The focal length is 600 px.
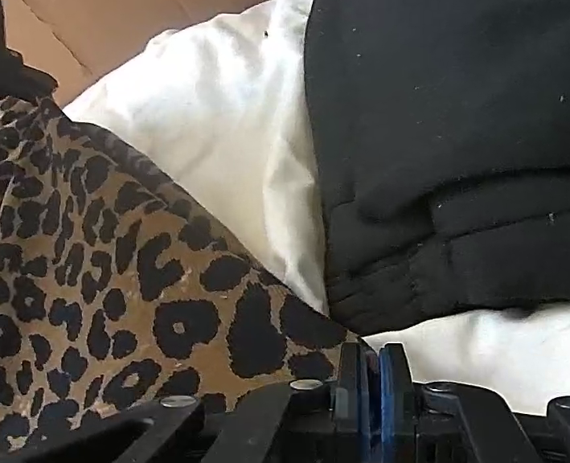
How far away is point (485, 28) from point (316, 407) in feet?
0.53

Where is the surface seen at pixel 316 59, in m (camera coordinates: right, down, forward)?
(0.014, -0.082, 0.280)

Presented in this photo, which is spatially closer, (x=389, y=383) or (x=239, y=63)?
(x=389, y=383)

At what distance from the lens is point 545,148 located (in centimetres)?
15.9

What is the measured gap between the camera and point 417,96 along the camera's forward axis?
203 mm

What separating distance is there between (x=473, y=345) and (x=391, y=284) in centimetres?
3.6

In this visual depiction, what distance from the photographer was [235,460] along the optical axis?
74mm

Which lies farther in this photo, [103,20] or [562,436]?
[103,20]

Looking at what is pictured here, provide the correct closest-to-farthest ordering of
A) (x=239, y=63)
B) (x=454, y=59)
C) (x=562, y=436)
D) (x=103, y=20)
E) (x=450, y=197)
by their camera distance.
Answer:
1. (x=562, y=436)
2. (x=450, y=197)
3. (x=454, y=59)
4. (x=239, y=63)
5. (x=103, y=20)

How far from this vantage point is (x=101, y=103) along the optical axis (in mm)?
428

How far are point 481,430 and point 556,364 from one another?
85 mm

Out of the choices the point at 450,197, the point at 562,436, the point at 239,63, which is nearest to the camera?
the point at 562,436

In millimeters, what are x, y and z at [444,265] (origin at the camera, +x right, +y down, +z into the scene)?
(49, 11, 180)

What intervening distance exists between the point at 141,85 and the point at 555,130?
298 millimetres

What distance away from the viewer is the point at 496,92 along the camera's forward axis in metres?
0.18

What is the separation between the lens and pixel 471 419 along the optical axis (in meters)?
0.08

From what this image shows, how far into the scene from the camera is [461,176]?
17.0 centimetres

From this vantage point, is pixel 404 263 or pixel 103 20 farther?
pixel 103 20

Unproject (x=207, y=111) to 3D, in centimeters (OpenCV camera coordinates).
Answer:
(-4.4, -6.6, 32.9)

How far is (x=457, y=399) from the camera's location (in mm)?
93

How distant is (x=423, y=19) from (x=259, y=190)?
102 mm

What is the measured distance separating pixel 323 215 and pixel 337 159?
22mm

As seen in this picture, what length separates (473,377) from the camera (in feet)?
0.54
